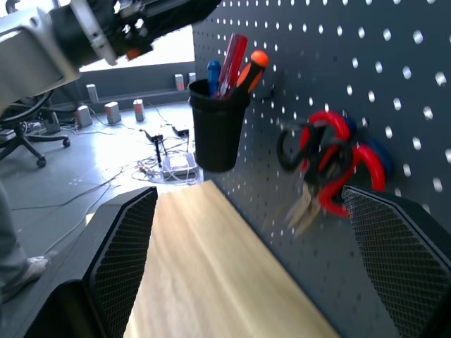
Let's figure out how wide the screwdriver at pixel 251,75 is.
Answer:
2.0 centimetres
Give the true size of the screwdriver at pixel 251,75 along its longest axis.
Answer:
I'd guess 5.3 centimetres.
